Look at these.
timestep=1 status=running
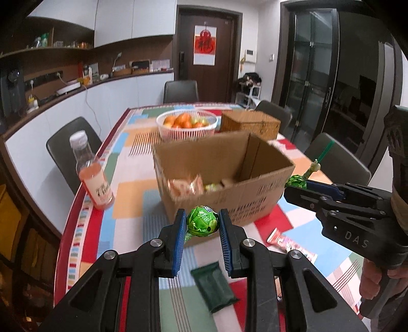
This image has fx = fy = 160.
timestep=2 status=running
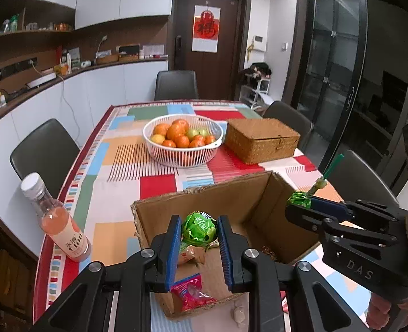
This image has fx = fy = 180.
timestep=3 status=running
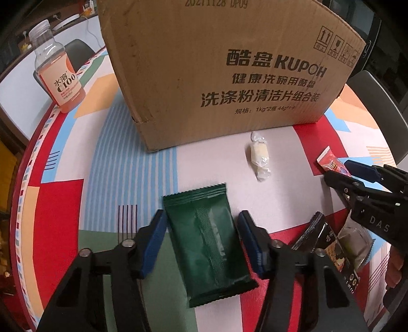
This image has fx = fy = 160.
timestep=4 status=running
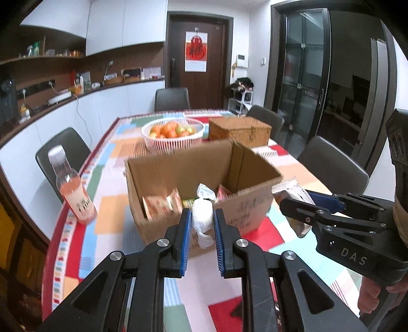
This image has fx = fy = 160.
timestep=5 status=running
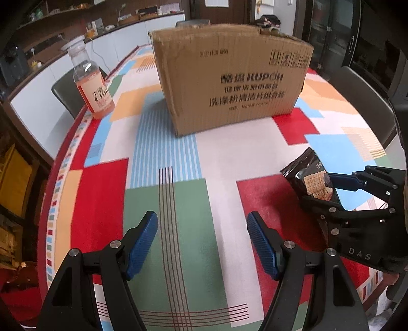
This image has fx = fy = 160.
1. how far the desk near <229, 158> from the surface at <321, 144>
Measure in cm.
approx 18.5 centimeters
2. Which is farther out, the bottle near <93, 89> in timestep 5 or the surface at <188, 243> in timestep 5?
The bottle near <93, 89> in timestep 5, it's more distant.
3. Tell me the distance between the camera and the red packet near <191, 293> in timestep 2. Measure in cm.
Depth: 22.6 centimeters.
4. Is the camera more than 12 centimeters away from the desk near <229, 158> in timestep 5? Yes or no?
yes
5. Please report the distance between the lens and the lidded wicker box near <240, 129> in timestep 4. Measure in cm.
It's 57.2 centimeters away.
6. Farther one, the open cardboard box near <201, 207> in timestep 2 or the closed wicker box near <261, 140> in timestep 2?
The closed wicker box lies farther out.
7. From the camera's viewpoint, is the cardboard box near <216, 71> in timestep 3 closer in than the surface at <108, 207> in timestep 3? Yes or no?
yes
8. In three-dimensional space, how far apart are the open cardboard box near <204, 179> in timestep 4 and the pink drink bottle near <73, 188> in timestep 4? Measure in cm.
It's about 29.9 centimeters.
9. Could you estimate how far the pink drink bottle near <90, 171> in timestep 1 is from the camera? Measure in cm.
It's about 27.3 centimeters away.
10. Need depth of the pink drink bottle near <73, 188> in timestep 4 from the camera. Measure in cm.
It's 24.9 centimeters away.
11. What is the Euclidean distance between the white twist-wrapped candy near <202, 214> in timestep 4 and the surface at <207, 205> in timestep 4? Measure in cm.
Around 1.1 centimeters.
